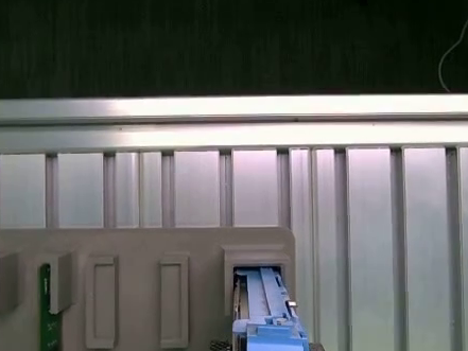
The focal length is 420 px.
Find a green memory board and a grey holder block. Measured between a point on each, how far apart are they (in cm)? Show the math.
Green memory board: pixel (51, 321), depth ~ 26.1 cm
Grey holder block: pixel (173, 265), depth ~ 27.0 cm
Difference across the image ~ 8.2 cm
Depth difference = 27.0 - 26.1 = 0.9 cm
Distance = sqrt(difference across the image**2 + depth difference**2) = sqrt(8.2**2 + 0.9**2) = 8.2 cm
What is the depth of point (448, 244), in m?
0.294
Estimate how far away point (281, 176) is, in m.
0.291
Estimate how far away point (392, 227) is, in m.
0.293
